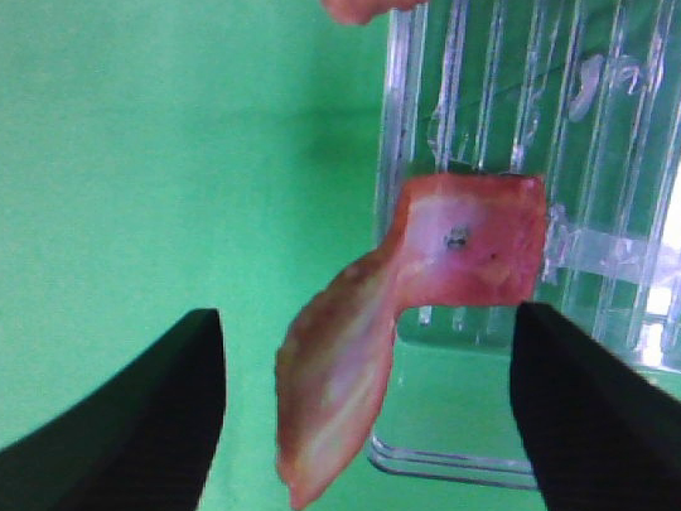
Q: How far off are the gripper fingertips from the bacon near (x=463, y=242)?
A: 0.078 m.
